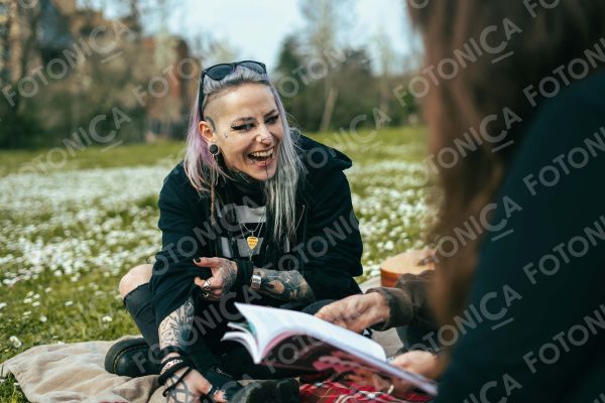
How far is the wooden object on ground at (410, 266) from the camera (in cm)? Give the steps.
Endpoints: (380, 277), (432, 253)
Actual span ≈ 36.5 cm
Apparent span = √((432 − 380)² + (277 − 253)²) = 57 px
Focal length ≈ 680 px
Depth = focal length × actual span ÷ apparent span = 680 × 36.5 ÷ 57 = 435.4 cm
